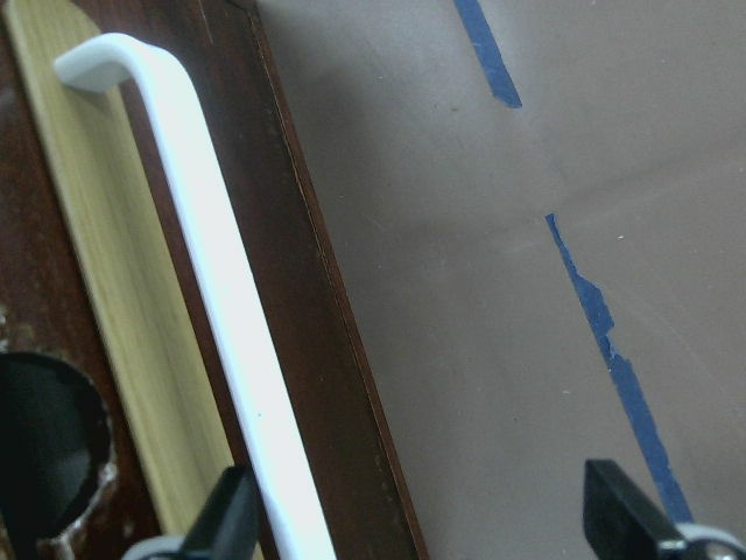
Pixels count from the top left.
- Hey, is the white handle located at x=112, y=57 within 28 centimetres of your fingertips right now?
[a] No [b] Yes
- [b]
